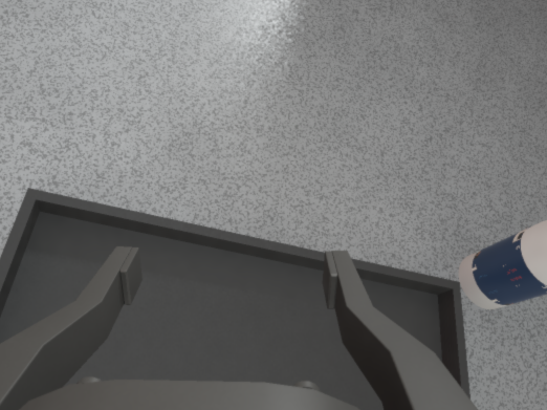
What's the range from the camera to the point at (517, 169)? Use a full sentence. The estimated depth of the point at (517, 169) from the camera is 41.0 cm.
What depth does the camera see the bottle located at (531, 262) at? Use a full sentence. The z-distance from the camera to the bottle located at (531, 262) is 28.3 cm.
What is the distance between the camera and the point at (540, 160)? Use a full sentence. Seen from the camera, the point at (540, 160) lies at a depth of 42.4 cm.
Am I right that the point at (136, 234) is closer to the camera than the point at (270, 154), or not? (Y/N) Y
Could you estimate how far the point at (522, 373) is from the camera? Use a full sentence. The point at (522, 373) appears at a camera distance of 32.4 cm.
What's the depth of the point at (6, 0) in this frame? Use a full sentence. As far as I can tell, the point at (6, 0) is 32.1 cm from the camera.
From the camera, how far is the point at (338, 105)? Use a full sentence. In camera coordinates, the point at (338, 105) has a depth of 37.7 cm.
